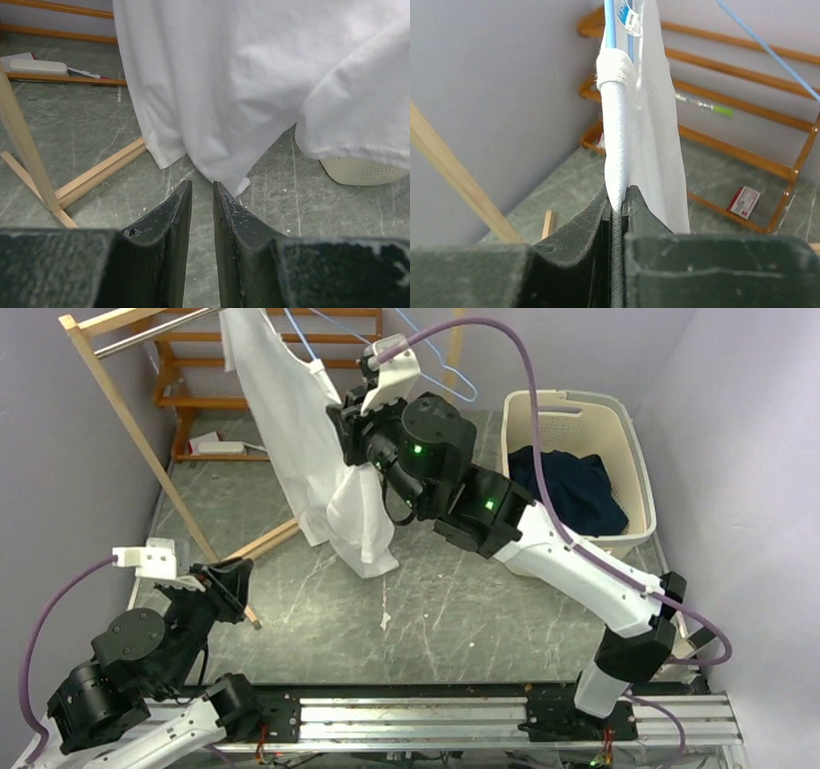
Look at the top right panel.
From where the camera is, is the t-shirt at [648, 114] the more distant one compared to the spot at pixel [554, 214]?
nope
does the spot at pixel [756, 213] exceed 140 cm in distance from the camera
nope
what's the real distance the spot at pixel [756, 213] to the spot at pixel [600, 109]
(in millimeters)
~486 mm
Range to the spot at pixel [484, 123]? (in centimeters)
~62.3 cm
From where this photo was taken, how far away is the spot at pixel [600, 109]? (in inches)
~35.0 in
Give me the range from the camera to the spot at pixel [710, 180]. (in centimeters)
~70.8 cm
